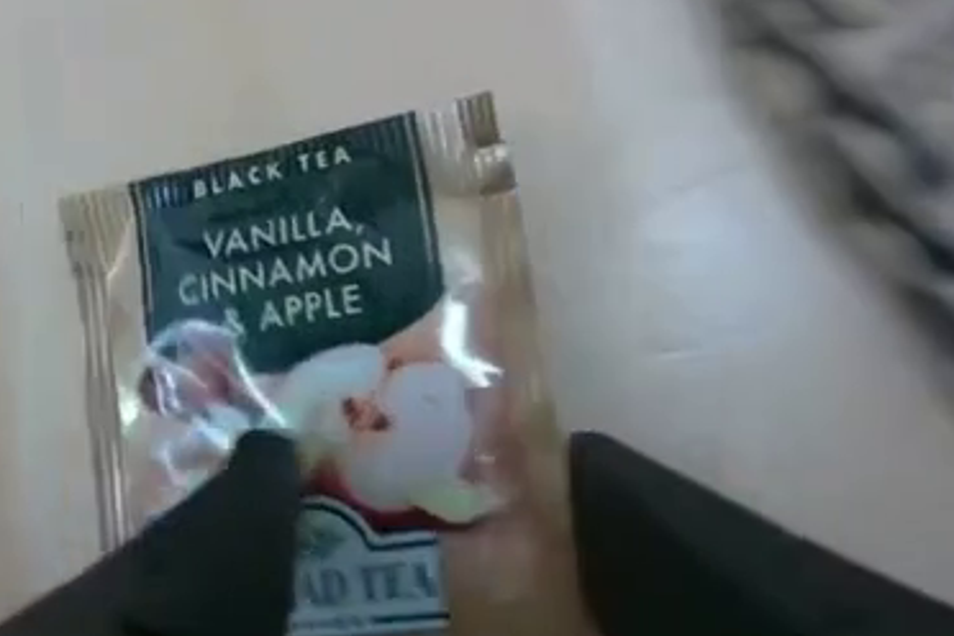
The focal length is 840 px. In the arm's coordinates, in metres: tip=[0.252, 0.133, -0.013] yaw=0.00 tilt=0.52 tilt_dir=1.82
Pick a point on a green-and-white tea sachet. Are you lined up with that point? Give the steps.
Green-and-white tea sachet: at (314, 378)
Spot straight below the gripper: (434, 462)
Error right in the image ≈ -0.014 m
Error up in the image ≈ 0.010 m
Image right, in the arm's axes = (cos(yaw), sin(yaw)) = (cos(0.00), sin(0.00)) = (1.000, 0.000)
Image up, in the arm's axes = (-sin(yaw), cos(yaw)) = (0.000, 1.000)
Move = error right · image right + error up · image up = -0.014 · (1.000, 0.000) + 0.010 · (0.000, 1.000) = (-0.014, 0.010) m
Target = tip + move = (0.252, 0.133) + (-0.014, 0.010) = (0.238, 0.143) m
Length of the move = √((-0.014)² + 0.010²) = 0.017 m
Lined up (within 0.02 m)? 0.017 < 0.02, so yes
